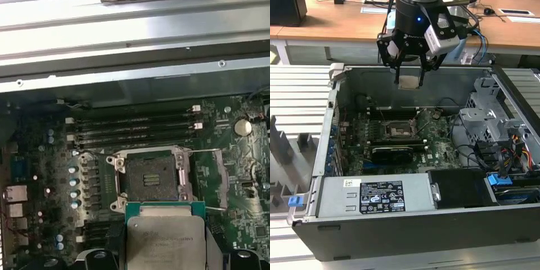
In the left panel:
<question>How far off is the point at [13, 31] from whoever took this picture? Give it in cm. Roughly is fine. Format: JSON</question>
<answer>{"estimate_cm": 38}</answer>
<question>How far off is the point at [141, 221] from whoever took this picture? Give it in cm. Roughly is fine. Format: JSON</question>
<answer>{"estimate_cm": 16}</answer>
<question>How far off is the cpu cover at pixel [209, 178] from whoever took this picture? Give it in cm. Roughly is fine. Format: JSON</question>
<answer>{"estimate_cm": 32}</answer>
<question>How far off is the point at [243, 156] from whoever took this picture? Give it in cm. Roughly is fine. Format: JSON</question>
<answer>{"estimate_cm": 32}</answer>
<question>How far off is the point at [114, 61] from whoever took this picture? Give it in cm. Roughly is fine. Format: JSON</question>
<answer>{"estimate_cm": 19}</answer>
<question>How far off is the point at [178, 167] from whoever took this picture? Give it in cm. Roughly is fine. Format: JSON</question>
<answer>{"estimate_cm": 32}</answer>
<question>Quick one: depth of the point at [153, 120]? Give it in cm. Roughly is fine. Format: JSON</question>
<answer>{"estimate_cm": 33}</answer>
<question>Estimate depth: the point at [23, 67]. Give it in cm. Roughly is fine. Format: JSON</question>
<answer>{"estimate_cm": 19}</answer>
